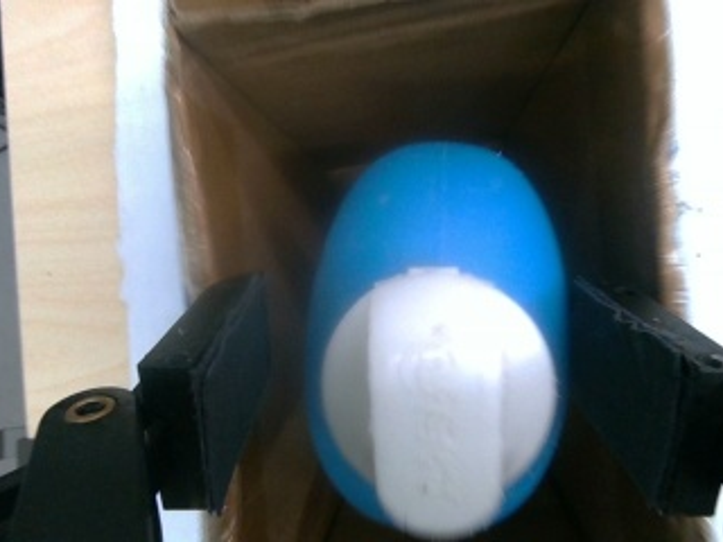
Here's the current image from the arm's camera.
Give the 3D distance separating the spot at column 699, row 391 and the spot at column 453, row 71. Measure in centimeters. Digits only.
10.0

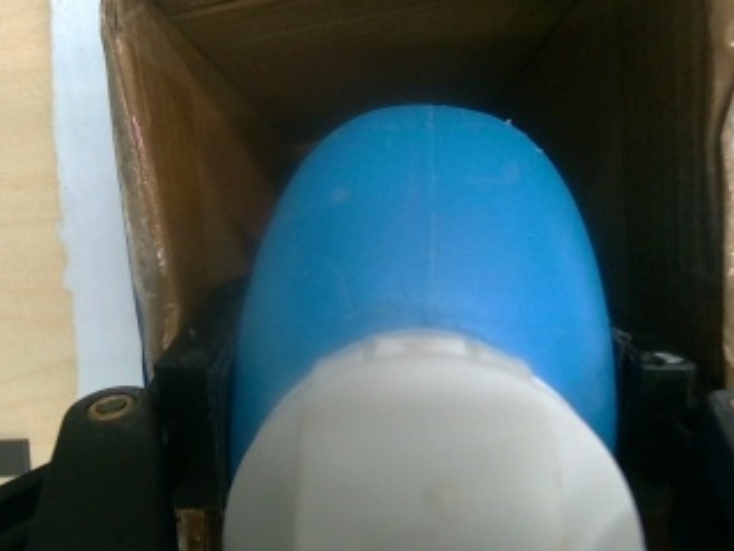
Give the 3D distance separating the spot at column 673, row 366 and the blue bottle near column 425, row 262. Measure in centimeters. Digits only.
3.7

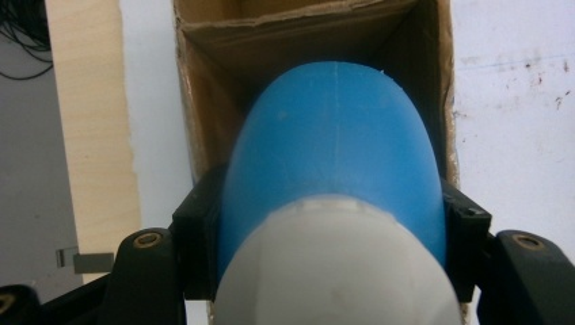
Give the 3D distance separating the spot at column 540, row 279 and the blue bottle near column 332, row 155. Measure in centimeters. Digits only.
4.7

